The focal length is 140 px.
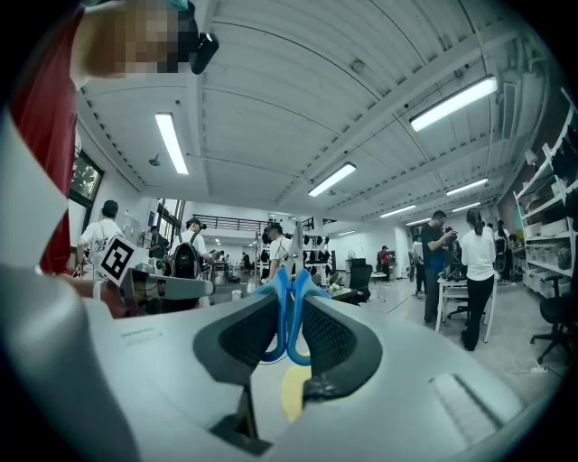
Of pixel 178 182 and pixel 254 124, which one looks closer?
pixel 254 124

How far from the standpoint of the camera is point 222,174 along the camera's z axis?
2502 mm

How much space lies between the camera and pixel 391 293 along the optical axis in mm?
3026

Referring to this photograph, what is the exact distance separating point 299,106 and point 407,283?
5534 millimetres

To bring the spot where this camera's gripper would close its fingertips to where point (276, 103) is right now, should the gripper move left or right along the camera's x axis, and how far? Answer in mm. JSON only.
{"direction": "left", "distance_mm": 158}

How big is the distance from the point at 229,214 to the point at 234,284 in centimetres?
315.1

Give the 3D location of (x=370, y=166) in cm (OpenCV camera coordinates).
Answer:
(154.1, -120.7, 227.6)

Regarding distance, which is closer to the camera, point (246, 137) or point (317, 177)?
point (246, 137)

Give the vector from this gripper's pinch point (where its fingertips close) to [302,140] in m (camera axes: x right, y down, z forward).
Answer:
(0.177, -1.353, 1.675)

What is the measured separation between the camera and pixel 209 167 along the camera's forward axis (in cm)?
222.7

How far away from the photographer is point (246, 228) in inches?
232.01

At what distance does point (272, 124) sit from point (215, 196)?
2.57m

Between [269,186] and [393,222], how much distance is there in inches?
182.12

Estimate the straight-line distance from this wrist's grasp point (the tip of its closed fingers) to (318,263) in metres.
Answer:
3.66

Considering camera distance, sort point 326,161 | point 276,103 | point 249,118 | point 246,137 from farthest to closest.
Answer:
point 326,161, point 246,137, point 249,118, point 276,103

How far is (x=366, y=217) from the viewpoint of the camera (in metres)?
4.61

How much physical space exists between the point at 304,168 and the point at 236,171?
135.3 cm

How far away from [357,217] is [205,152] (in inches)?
190.65

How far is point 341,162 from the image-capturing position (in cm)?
224.8

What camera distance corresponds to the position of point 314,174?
2.36 metres

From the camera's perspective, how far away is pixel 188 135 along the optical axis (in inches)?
56.71

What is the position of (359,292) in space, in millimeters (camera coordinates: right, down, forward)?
(1154, 1087, 2013)

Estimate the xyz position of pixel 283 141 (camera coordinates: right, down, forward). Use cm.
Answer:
(-12.2, -129.1, 179.2)

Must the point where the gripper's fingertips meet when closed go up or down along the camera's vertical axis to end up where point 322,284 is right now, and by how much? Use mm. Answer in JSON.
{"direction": "down", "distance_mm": 1235}

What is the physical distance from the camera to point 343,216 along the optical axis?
14.999ft

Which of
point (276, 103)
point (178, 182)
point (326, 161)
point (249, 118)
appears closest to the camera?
point (276, 103)

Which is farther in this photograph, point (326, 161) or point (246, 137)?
point (326, 161)
